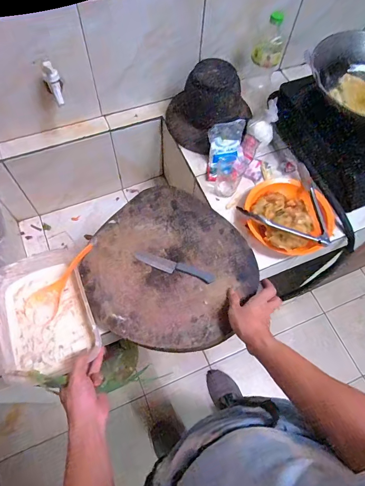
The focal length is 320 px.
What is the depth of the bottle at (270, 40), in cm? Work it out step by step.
Endpoints: (283, 12), (256, 65)
Physical size: about 15.0 cm
Apparent size = sqrt((283 - 256)^2 + (65 - 12)^2) = 59 px
Distance from the camera = focal length * physical size / apparent size = 320 * 15.0 / 59 = 81.4 cm
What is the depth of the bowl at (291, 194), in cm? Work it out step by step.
Endpoints: (246, 220), (335, 220)
Physical size: about 21.2 cm
Apparent size = 335 - 246 = 89 px
Distance from the camera = focal length * physical size / apparent size = 320 * 21.2 / 89 = 76.2 cm
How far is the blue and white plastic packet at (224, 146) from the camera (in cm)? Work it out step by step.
Endpoints: (226, 122), (213, 181)
Physical size: about 15.6 cm
Apparent size = sqrt((226 - 213)^2 + (181 - 122)^2) = 60 px
Distance from the camera = focal length * physical size / apparent size = 320 * 15.6 / 60 = 83.2 cm
